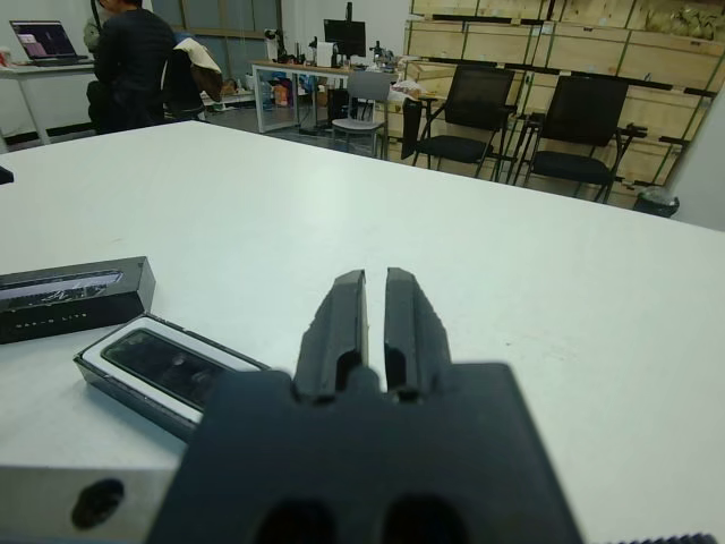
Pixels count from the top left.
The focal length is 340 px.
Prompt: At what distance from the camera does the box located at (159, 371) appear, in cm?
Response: Approximately 18.9 centimeters.

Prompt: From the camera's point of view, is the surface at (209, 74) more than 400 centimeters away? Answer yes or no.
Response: no

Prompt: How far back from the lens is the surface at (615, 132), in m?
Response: 2.172 meters, roughly.

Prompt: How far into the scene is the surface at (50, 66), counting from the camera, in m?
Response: Roughly 2.082 meters from the viewpoint.

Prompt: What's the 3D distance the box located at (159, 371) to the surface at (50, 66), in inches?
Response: Roughly 123.4 inches in a straight line.

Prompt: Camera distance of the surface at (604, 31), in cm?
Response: 210.9 centimeters, roughly.

